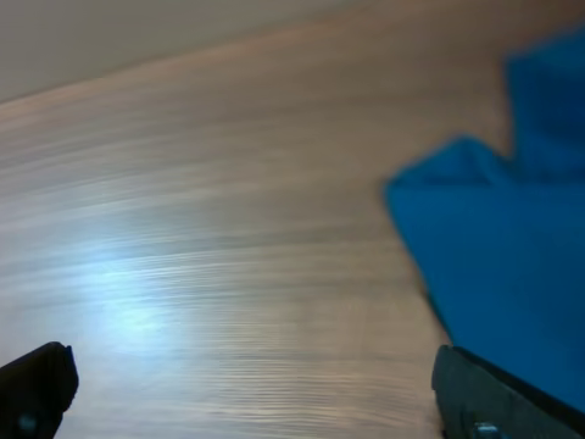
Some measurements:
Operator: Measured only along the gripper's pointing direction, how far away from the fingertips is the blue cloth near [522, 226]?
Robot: In the pointing direction, the distance still to close between the jaws and the blue cloth near [522, 226] is 8.0 inches.
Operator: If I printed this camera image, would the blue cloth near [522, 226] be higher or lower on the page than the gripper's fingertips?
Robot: In the camera image, the blue cloth near [522, 226] appears higher than the gripper's fingertips.
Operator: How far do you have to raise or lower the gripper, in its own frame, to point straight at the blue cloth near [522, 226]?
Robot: In the end effector's frame, the vertical correction needed to align with the blue cloth near [522, 226] is 2.4 inches down.
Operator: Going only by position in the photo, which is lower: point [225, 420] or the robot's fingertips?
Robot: In the photo, point [225, 420] appears lower than the robot's fingertips.
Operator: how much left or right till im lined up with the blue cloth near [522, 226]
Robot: To be in line with the blue cloth near [522, 226], the fingertips should slide 8.1 inches to the right.
